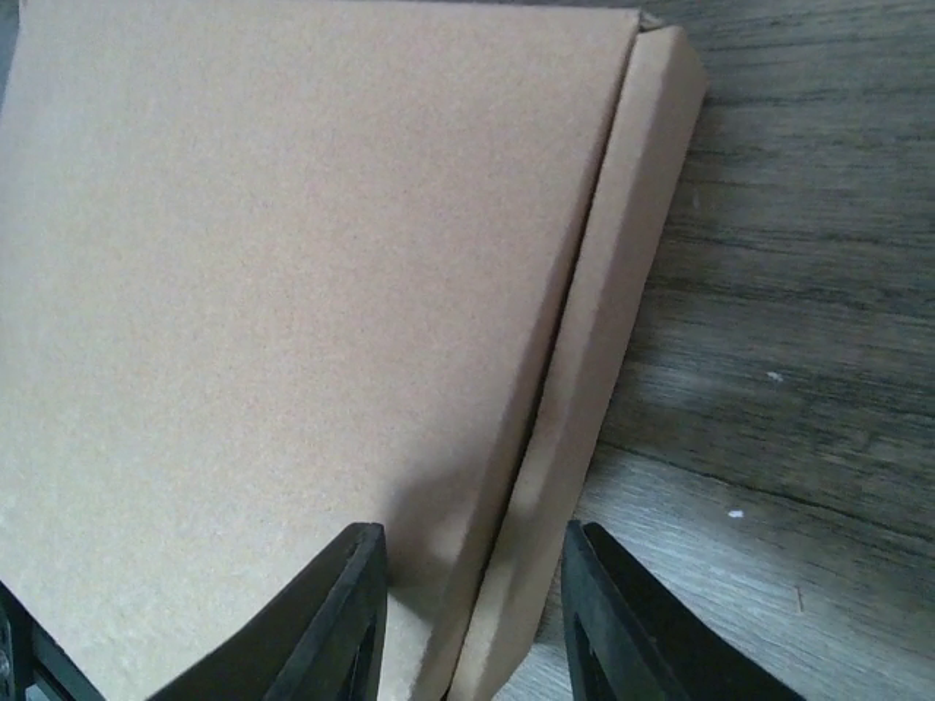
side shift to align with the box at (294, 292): 3 centimeters left
